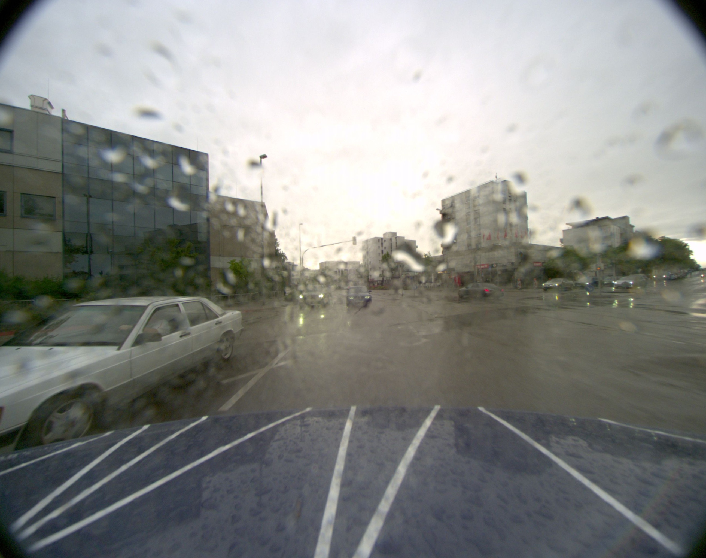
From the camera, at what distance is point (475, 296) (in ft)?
70.4

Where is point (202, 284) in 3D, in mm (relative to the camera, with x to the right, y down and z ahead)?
(-12174, 242, 19889)

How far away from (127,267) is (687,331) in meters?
33.9

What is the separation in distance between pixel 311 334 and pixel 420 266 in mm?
57052

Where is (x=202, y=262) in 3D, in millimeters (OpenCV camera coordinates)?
(-15219, -1944, 24811)

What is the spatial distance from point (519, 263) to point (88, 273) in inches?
2211

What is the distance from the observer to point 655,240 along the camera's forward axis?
215 feet

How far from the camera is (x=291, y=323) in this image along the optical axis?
418 inches

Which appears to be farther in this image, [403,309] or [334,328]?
[403,309]

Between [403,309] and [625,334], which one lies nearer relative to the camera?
[625,334]

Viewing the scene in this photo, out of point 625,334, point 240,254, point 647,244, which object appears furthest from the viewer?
point 647,244

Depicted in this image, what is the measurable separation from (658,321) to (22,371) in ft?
59.3

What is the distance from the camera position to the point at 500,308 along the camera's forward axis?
751 inches

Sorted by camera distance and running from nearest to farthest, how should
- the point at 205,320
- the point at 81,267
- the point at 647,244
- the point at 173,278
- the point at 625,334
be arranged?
the point at 205,320 < the point at 625,334 < the point at 173,278 < the point at 81,267 < the point at 647,244

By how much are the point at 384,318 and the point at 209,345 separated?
8108 mm

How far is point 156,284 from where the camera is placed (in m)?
18.2

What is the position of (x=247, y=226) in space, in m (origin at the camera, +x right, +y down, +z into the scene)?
(-16.72, -8.68, 38.71)

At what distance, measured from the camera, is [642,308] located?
47.7ft

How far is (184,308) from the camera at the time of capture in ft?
13.7

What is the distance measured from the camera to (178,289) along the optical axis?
62.7 feet

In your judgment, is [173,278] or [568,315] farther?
[173,278]

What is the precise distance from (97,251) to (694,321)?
37.1 meters

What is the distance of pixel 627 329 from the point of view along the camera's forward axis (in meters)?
8.66
